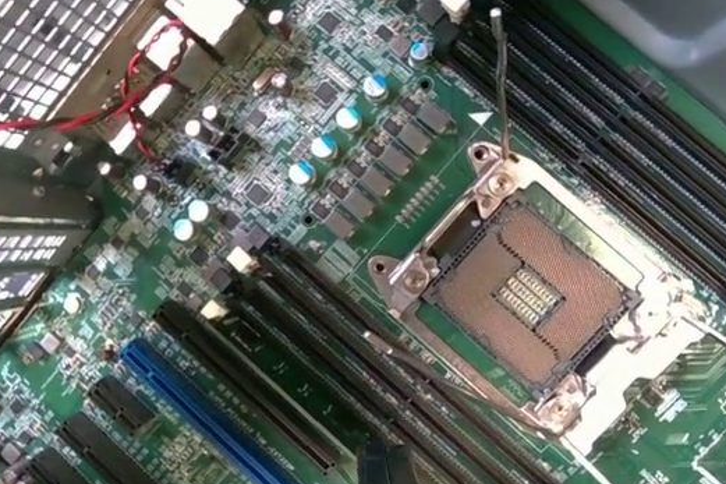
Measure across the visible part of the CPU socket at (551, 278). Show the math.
Actual size ≈ 7.9 cm
Edge pixels: (462, 378), (606, 217)
Apparent size = √((606 - 462)² + (378 - 217)²) = 216 px
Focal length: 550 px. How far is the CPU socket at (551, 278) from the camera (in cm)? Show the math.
Depth = focal length · actual size / apparent size = 550 · 7.9 / 216 = 20.1 cm
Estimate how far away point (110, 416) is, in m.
0.210
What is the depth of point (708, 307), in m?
0.194
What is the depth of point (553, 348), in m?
0.200
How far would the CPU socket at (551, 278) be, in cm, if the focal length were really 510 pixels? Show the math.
Depth = focal length · actual size / apparent size = 510 · 7.9 / 216 = 18.7 cm
